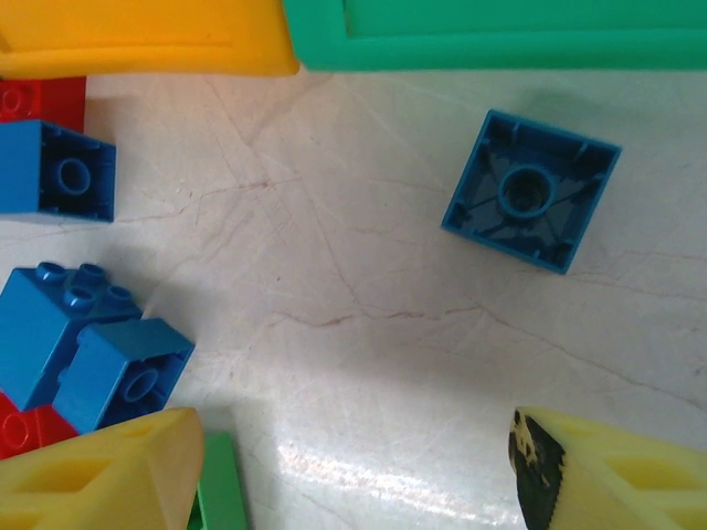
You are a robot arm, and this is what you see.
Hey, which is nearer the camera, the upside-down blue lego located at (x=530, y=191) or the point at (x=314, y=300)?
The upside-down blue lego located at (x=530, y=191)
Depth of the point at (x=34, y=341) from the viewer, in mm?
142 mm
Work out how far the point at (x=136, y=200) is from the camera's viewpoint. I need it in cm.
17.0 cm
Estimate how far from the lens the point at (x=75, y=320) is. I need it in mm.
140 mm
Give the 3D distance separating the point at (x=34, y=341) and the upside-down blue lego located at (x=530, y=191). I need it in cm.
16.1 cm
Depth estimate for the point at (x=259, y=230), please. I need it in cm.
15.2 cm
